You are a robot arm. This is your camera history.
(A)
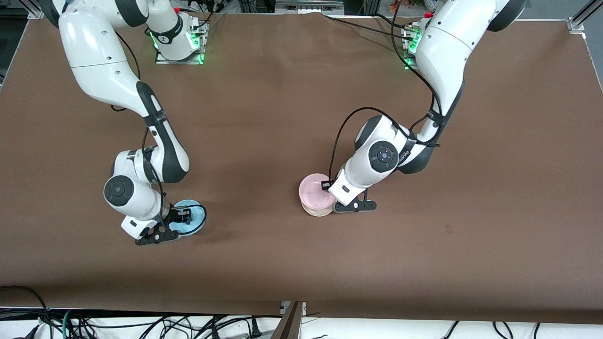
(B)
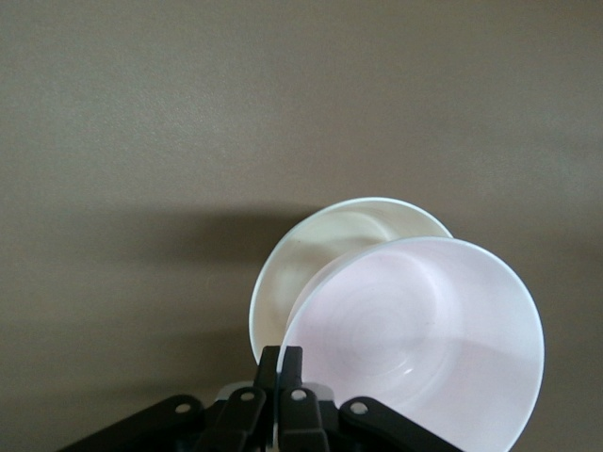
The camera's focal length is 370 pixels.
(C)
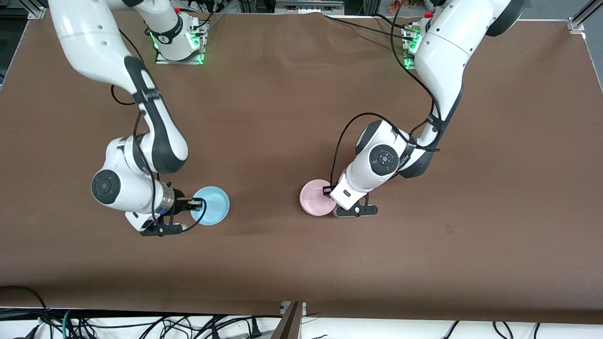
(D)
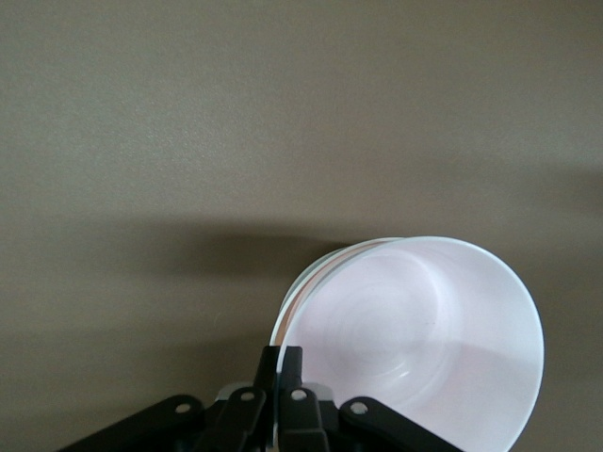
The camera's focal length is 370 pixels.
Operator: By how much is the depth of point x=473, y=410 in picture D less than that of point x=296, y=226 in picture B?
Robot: 43 mm
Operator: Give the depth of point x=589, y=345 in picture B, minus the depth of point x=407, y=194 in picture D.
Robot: 70 mm
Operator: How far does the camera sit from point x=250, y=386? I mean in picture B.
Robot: approx. 125 mm
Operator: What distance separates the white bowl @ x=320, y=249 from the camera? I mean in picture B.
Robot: approx. 224 mm
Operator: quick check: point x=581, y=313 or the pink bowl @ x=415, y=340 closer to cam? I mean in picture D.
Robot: the pink bowl @ x=415, y=340
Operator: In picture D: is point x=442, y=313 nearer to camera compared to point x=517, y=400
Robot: no
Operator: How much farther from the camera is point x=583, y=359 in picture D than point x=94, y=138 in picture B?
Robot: 86 mm
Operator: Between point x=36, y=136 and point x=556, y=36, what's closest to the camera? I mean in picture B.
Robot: point x=36, y=136
